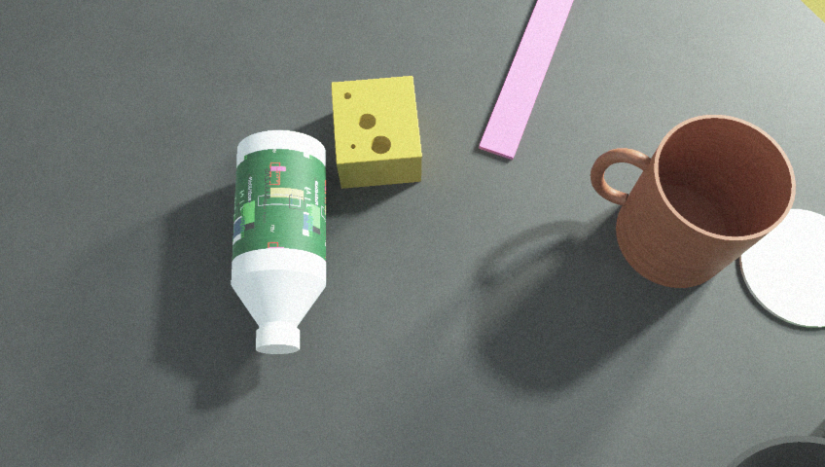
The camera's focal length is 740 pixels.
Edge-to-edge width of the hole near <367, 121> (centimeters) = 1.4
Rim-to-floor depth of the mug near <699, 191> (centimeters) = 10.3
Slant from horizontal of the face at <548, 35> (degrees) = 0
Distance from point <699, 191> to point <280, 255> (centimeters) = 33.4
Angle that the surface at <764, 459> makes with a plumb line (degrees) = 22
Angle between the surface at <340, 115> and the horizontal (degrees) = 0
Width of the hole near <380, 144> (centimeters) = 1.6
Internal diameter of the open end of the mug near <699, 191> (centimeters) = 8.7
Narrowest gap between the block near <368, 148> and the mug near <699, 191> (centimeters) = 12.6
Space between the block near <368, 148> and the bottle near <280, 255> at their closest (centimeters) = 0.8
